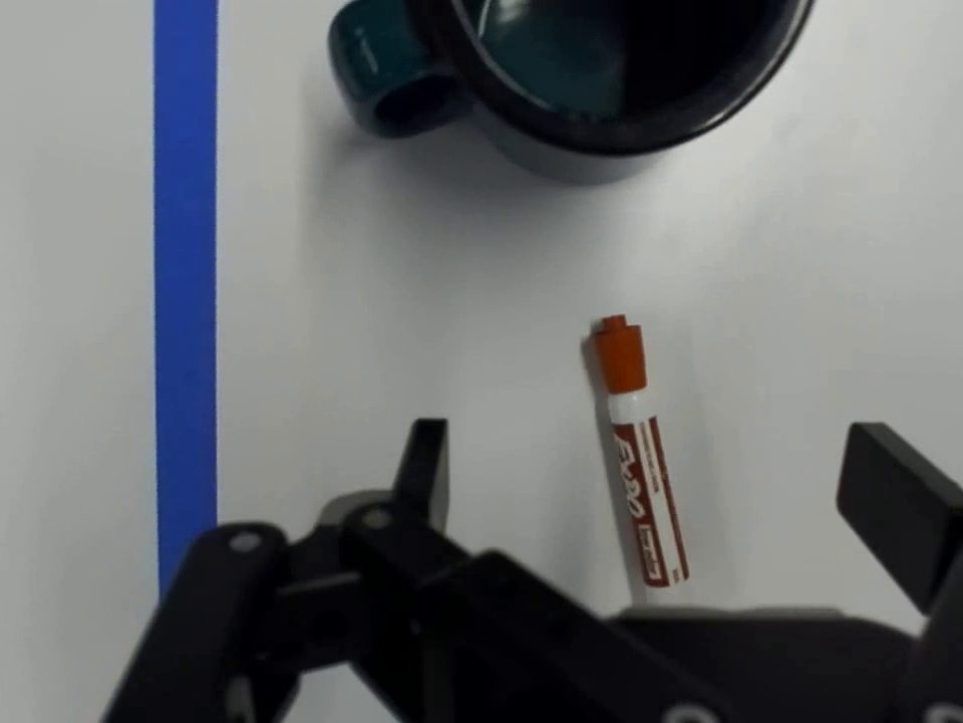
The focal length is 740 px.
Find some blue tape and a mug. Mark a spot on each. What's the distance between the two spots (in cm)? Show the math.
Blue tape: at (189, 508), depth: about 29.2 cm
Mug: at (594, 81), depth: about 26.4 cm
Gap across the image: about 22.4 cm
Depth gap = 29.2 - 26.4 = 2.8 cm
Distance = sqrt(gap across the image^2 + depth gap^2) = sqrt(22.4^2 + 2.8^2) = 22.6 cm
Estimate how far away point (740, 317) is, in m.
0.28
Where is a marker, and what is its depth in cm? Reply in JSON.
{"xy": [616, 337], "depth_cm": 27.7}
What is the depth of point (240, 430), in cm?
29.0
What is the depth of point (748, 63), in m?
0.19
